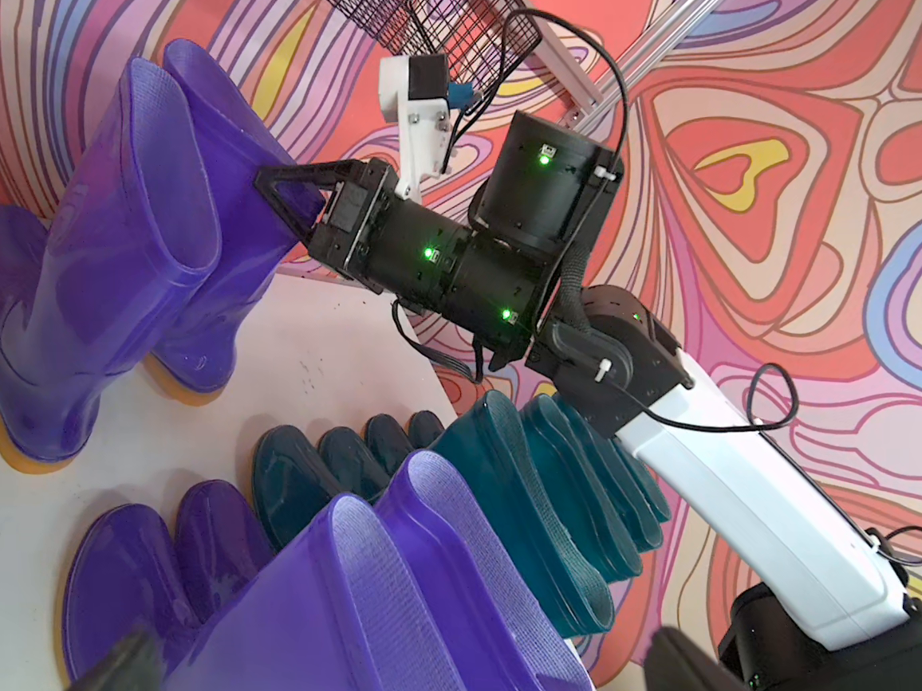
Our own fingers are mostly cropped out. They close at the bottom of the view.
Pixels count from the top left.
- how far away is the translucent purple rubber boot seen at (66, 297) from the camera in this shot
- Roughly 12.6 in.
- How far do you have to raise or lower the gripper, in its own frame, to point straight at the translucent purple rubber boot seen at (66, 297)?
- Down by 1.0 in.
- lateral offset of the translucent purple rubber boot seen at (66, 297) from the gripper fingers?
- Left by 7.9 in.
